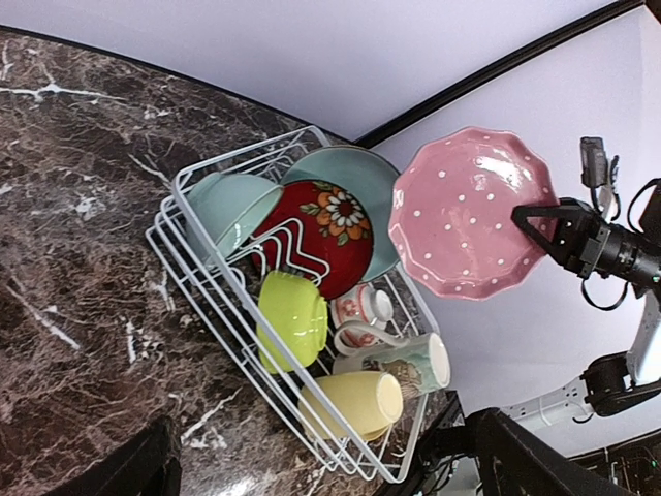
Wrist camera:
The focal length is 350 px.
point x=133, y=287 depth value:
31.9 centimeters
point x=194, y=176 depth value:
43.9 centimeters
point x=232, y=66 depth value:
54.9 centimeters
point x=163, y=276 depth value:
35.2 centimeters
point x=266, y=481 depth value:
33.9 centimeters
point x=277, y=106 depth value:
71.1 centimeters
